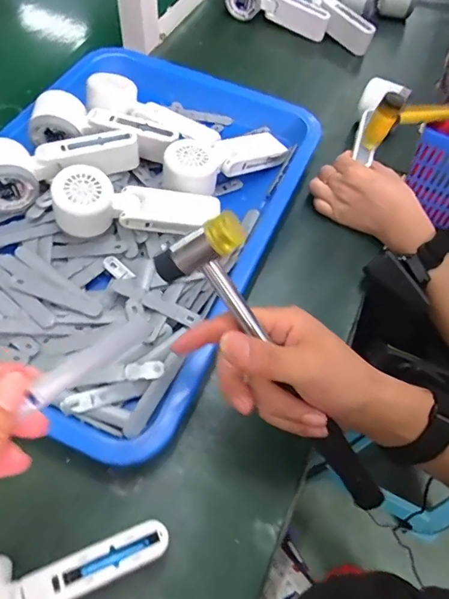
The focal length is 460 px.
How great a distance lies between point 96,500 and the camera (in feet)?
1.210

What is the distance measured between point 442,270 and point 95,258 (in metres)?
0.355

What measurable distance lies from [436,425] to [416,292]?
0.540 feet

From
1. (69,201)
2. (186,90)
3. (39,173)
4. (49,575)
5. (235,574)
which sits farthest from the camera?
(186,90)

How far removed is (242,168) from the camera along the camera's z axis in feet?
1.723

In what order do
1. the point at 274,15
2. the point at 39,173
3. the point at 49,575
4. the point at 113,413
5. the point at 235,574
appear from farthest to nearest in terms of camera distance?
the point at 274,15 → the point at 39,173 → the point at 113,413 → the point at 235,574 → the point at 49,575

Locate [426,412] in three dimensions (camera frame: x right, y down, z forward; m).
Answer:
(0.145, 0.081, 0.329)

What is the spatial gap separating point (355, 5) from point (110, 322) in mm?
666

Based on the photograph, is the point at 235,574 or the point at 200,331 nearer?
the point at 200,331

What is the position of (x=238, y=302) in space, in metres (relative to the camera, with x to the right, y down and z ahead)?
(0.009, 0.002, 0.303)

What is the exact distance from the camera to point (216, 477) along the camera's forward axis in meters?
0.379

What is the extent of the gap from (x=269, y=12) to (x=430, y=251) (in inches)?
20.65

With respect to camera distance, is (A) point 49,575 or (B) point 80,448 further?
(B) point 80,448

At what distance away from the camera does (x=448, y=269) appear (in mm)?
472

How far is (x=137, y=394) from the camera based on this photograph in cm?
39.8

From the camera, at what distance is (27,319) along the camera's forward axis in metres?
0.421

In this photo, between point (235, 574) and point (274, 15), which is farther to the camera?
point (274, 15)

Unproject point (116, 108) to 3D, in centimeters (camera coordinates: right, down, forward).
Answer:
(-12.7, -22.6, 54.3)

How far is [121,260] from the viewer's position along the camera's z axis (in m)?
0.466

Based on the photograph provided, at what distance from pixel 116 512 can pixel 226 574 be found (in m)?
0.096

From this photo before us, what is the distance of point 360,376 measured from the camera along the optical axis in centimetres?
31.8

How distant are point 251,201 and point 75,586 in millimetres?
405

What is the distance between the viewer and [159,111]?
0.555 meters
